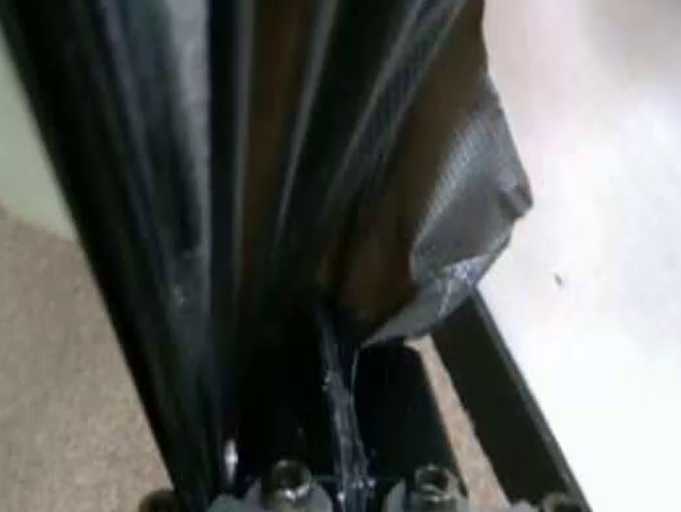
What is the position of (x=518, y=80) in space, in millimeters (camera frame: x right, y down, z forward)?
(125, -93, 471)

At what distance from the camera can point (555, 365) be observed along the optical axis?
482 millimetres

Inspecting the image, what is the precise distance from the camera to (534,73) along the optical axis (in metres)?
0.46

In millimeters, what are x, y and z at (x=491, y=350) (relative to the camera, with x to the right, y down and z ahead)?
(116, 56, 510)

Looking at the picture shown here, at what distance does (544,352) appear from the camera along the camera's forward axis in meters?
0.49

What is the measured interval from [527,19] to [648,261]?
0.15 m

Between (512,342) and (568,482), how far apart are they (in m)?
0.09

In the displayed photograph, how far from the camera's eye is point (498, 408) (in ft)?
1.67

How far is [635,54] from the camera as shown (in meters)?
0.42

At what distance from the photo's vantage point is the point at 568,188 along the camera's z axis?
458 millimetres

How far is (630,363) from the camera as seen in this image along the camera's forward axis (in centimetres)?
44.7

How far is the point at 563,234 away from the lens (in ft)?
1.53

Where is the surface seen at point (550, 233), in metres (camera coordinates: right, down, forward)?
(0.148, -0.011, 0.472)

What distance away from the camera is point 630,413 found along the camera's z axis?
451mm
